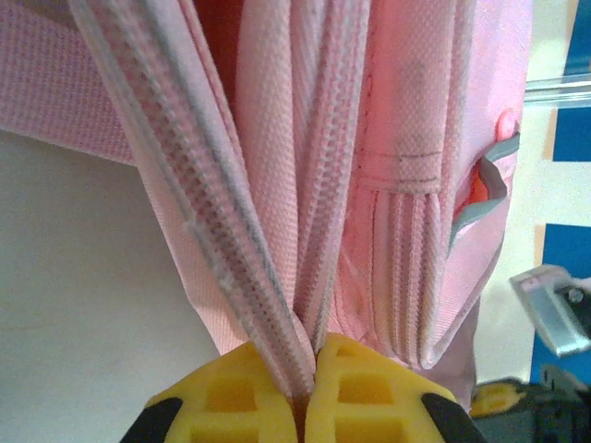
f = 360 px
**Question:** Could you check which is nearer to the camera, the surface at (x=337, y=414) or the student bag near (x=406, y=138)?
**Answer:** Closer: the surface at (x=337, y=414)

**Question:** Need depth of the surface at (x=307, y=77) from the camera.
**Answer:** Roughly 6.4 cm.

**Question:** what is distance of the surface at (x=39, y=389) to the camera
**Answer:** Maybe 8.6 cm.

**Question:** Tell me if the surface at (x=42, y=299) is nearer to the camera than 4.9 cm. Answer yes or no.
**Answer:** No

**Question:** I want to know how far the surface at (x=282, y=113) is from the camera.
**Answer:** That's 6.3 cm.

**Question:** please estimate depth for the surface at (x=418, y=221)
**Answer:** Roughly 9.1 cm.

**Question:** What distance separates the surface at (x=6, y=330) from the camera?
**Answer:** Estimated at 7.9 cm.

